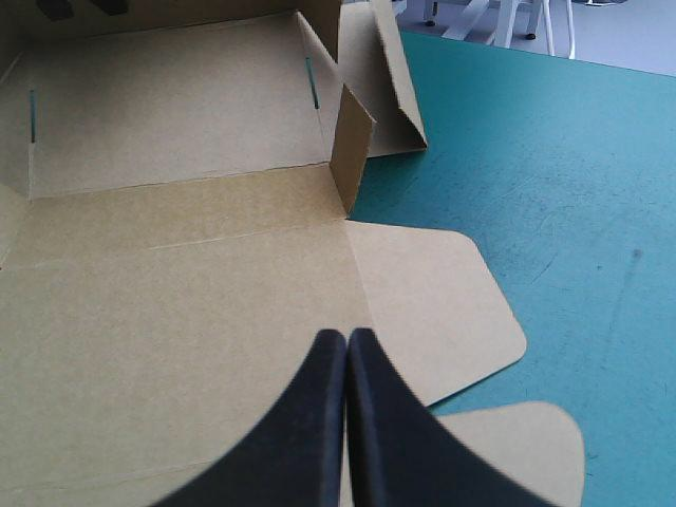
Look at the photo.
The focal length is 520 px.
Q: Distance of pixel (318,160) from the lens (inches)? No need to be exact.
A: 19 inches
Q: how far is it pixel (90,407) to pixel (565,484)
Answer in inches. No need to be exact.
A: 11 inches
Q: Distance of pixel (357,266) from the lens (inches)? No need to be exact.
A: 16 inches
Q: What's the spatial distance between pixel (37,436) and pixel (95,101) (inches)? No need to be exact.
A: 13 inches
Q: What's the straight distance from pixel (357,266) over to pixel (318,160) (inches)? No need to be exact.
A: 5 inches
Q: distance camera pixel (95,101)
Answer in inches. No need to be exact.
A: 21 inches
